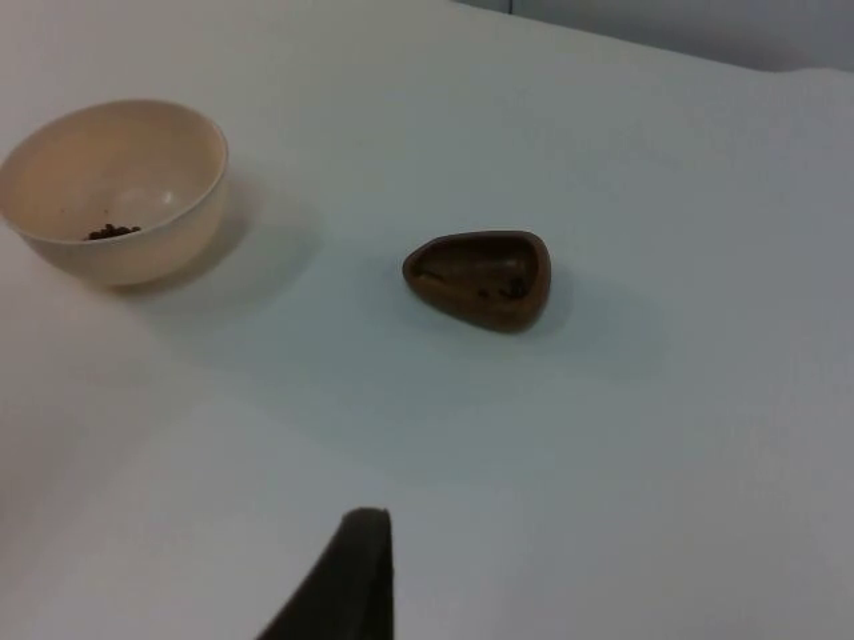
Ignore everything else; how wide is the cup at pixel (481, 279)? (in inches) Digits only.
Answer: 3.6
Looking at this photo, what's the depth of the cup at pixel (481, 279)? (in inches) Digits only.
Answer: 20.8
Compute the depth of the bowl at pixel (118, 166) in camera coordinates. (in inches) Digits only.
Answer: 23.0
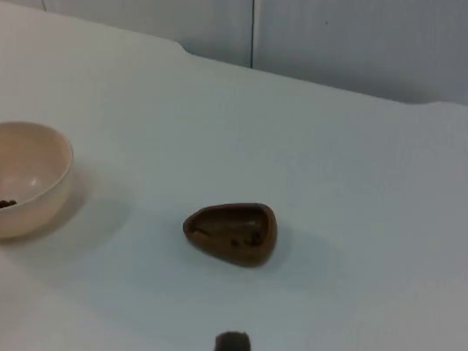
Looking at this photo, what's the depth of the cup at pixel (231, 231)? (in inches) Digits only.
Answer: 21.6
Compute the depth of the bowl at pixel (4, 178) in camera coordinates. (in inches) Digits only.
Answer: 24.0
